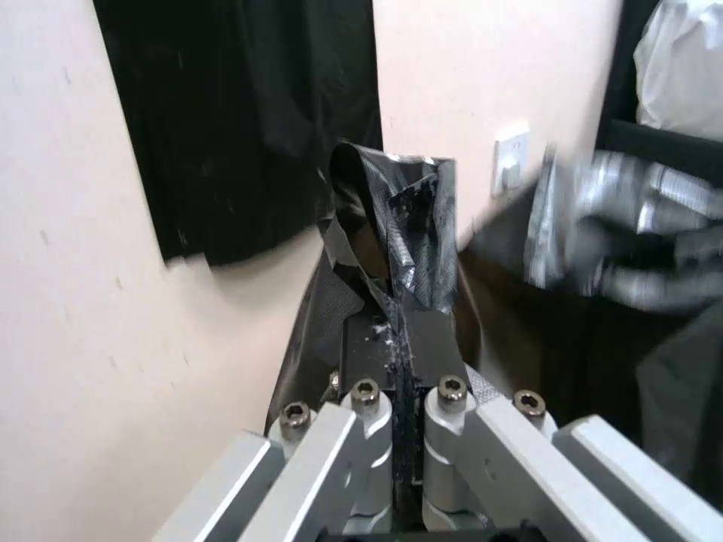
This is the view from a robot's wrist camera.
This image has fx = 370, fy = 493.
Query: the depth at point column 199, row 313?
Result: 48.7 centimeters
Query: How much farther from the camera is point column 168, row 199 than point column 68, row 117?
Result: 6.4 centimeters
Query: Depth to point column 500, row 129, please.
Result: 48.1 centimeters
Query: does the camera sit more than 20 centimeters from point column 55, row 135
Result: yes
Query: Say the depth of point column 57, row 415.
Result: 43.0 centimeters
